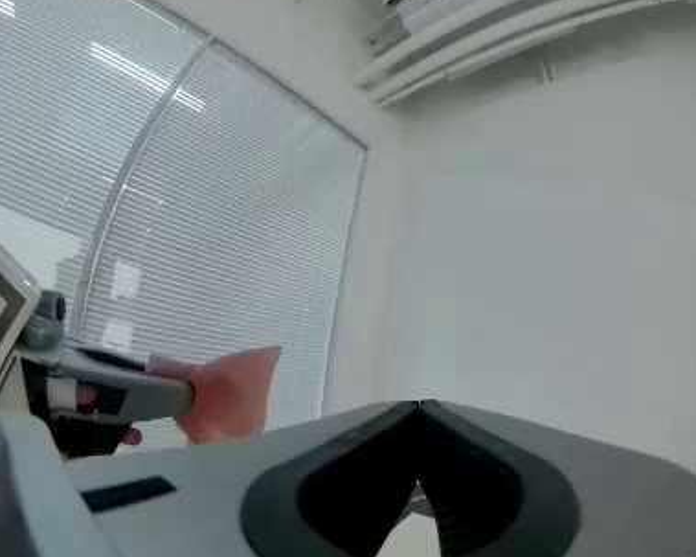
- What's the depth of the point at [351, 116] in this frame?
- 1.662m
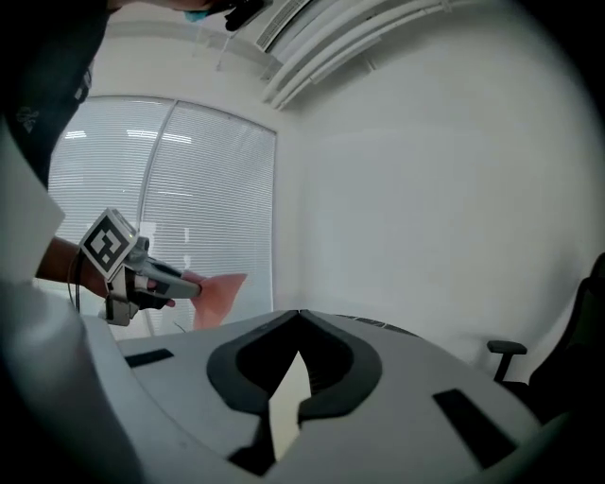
- What's the depth of the point at [261, 245] in this frame?
- 1.297m
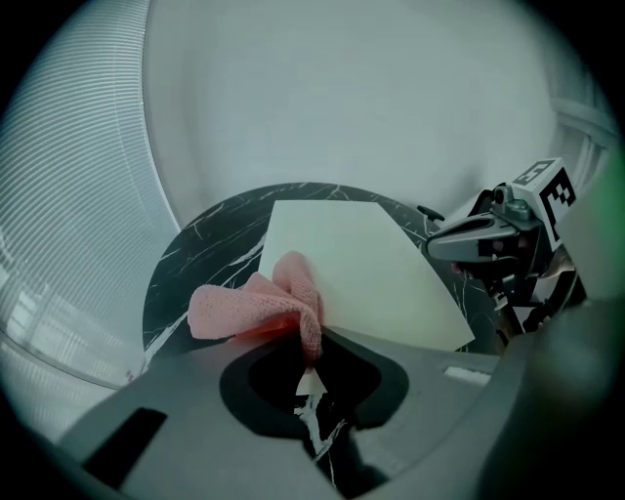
- What's the depth of the point at [321, 205] in this frame?
- 0.303m
